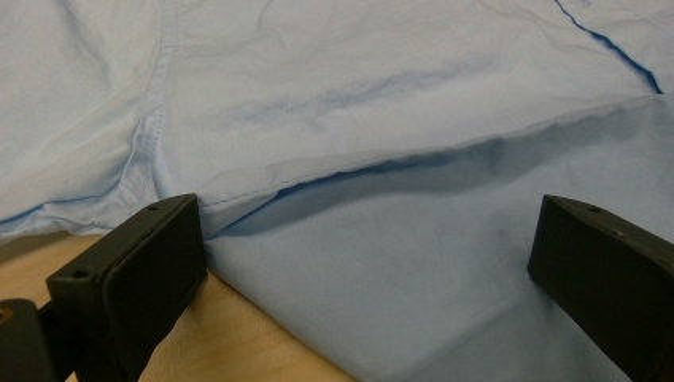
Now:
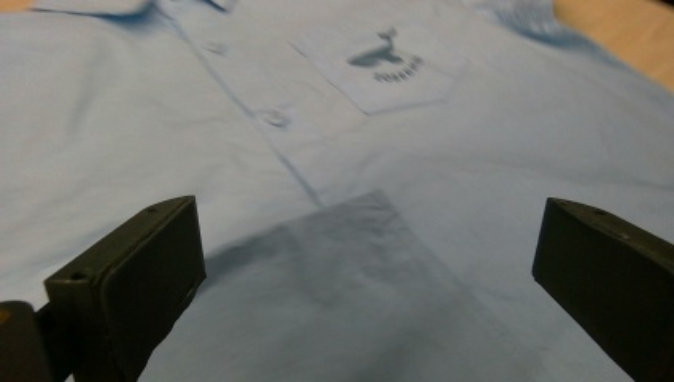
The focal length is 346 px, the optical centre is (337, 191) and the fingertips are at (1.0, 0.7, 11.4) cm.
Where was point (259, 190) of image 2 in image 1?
[573, 65]
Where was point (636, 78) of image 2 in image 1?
out of view
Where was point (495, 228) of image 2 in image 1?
out of view
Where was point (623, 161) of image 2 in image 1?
out of view
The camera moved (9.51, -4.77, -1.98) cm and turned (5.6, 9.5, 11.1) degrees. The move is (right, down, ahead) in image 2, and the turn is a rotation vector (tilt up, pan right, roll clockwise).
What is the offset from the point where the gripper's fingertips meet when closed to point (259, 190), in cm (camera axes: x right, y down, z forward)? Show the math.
Same point in image 1: (573, 65)
Lens distortion: small
Corrected for the turn = (573, 65) rotated by (-5.6, -9.5, -11.1) degrees = (470, 78)
Shift in x = 470 - 259 = 211 px
Pixels from centre = 470 - 337 = 133 px
Depth = (focal length · move right - pixels from centre · move ahead) / shift = (346 · 9.51 - 133 · (-1.98)) / 211 = (3290.46 - (-263.34)) / 211 = 3553.8 / 211 = 16.8 cm
Right of the camera = (x - centre x) · depth / focal length = (259 - 337) · 16.8 / 346 = -3.8 cm
Down from the camera = (y - centre y) · depth / focal length = (190 - 191) · 16.8 / 346 = 0.0 cm
From the fingertips = (right, down, depth) - fingertips = (-3.8, 0.0, 16.8) - (1.0, 0.7, 11.4) = (-4.8, -0.7, 5.4) cm
Would the fingertips close on that exact spot? no
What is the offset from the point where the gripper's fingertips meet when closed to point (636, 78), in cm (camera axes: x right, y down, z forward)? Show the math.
Same point in image 1: out of view, so can't triangulate
Depth by eye ≈ 23.2 cm
Right of the camera ≈ 20.3 cm
Down from the camera ≈ -7.6 cm
From the fingertips = (right, down, depth) - fingertips = (20.3, -7.6, 23.2) - (1.0, 0.7, 11.4) = (19.3, -8.3, 11.8) cm
Would the fingertips close on that exact spot? no
